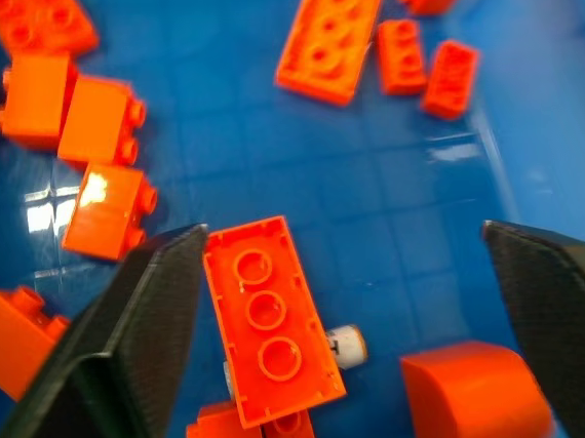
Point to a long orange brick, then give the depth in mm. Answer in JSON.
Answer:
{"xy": [268, 323], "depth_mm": 135}

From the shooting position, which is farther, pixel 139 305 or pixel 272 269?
pixel 272 269

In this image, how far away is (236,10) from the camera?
0.613ft

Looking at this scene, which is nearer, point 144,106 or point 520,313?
point 520,313

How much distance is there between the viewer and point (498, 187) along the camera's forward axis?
0.184 metres

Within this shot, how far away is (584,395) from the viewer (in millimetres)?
72

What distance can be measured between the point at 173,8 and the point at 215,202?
0.315ft

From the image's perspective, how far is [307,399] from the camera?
0.129m

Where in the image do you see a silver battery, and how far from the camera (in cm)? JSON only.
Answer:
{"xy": [347, 345], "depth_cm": 14.4}

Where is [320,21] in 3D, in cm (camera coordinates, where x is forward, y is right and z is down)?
(18.3, 1.3, -9.1)

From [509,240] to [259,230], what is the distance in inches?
3.21

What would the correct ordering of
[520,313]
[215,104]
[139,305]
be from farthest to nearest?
[215,104] → [520,313] → [139,305]

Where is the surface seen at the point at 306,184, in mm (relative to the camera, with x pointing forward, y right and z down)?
(171, 6, -15)

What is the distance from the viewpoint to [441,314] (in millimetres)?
166

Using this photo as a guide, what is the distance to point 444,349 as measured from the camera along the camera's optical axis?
15.6cm

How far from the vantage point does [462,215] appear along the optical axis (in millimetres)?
179

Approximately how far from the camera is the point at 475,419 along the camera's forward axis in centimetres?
12.0

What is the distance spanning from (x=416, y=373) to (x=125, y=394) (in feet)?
0.359

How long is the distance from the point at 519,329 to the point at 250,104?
13.4cm
